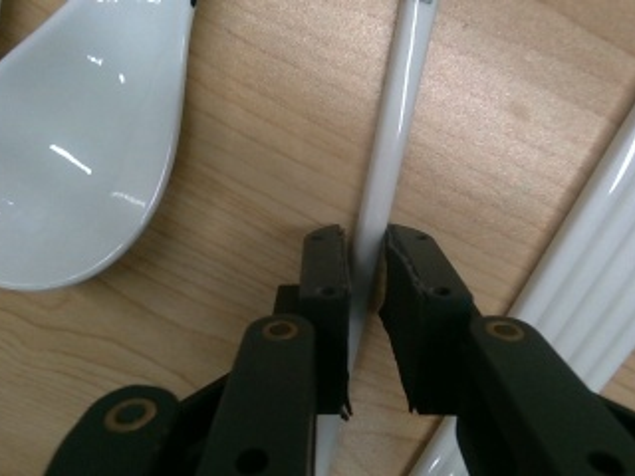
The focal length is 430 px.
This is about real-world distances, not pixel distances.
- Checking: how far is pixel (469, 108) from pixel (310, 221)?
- 46 millimetres
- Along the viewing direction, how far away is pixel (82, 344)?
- 114 millimetres
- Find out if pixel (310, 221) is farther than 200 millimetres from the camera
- Nope
